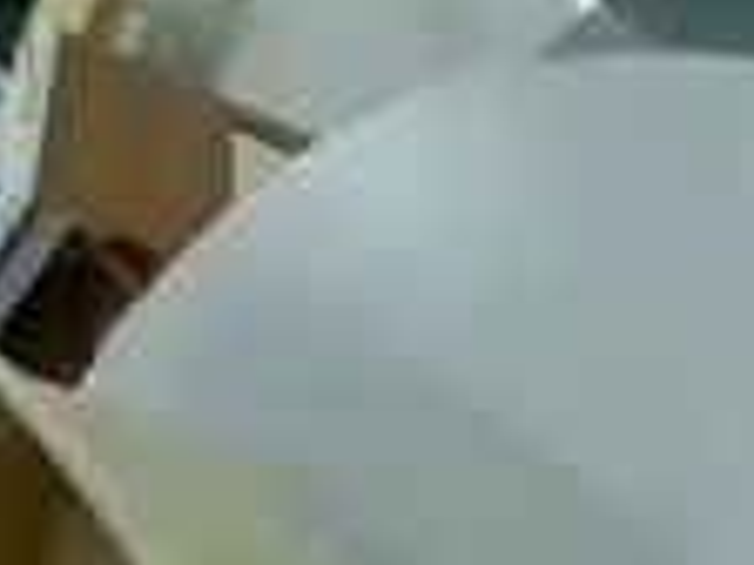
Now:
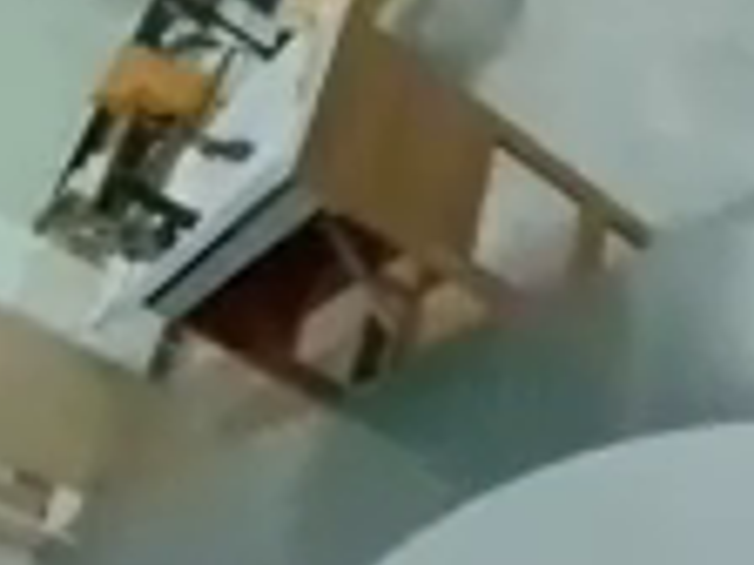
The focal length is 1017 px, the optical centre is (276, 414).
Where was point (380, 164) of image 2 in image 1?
[121, 173]
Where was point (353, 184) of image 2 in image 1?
[97, 197]
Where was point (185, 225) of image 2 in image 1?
out of view
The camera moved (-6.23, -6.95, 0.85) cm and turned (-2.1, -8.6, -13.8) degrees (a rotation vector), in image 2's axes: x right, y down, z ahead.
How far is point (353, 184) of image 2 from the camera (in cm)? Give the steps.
In image 1: (97, 197)
Lens distortion: small
Corrected for the turn = (97, 197) rotated by (2.1, 8.6, 13.8) degrees = (310, 142)
Shift in x = 310 - 353 = -43 px
Pixels from centre = 310 - 276 = 34 px
Depth = (focal length · move right - pixels from centre · move ahead) / shift = (1017 · (-6.23) - 34 · 0.85) / (-43) = (-6335.91 - 28.9) / (-43) = -6364.81 / (-43) = 148.0 cm
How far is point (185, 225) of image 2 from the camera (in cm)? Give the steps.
In image 1: out of view, so can't triangulate
Estimated depth ≈ 174.5 cm
